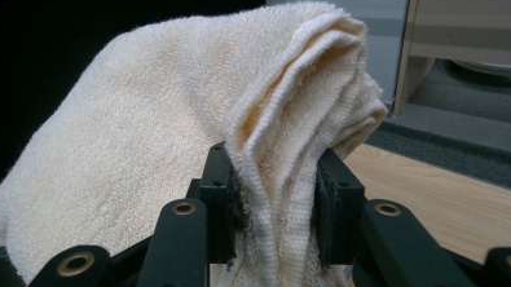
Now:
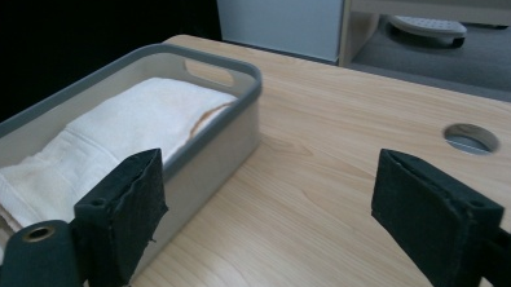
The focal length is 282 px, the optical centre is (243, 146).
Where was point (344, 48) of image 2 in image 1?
[401, 91]
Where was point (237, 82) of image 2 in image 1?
hidden
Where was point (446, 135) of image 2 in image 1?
out of view
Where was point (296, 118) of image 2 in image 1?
hidden
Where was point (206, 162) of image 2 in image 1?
out of view
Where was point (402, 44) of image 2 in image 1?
[465, 82]
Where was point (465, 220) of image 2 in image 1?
on the gripper
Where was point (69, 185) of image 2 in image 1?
out of view
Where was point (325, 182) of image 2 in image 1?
out of view
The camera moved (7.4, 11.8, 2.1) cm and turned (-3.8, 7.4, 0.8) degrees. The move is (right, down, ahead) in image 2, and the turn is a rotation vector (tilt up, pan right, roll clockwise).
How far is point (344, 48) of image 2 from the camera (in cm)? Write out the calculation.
Same point in image 1: (401, 91)
Lens distortion: small
Without the rotation = (401, 91) rotated by (3.8, -7.4, -0.8) degrees = (357, 73)
Shift in y = 73 - 48 = 25 px
Pixels from centre = 73 - 146 = -73 px
Depth = (focal length * move down - pixels from centre * move ahead) / shift = (282 * 11.8 - (-73) * 2.1) / 25 = (3327.6 - (-153.3)) / 25 = 3480.9 / 25 = 139.2 cm
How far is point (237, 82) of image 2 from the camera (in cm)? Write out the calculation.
Same point in image 1: hidden, so can't triangulate
Estimated depth ~ 31.3 cm
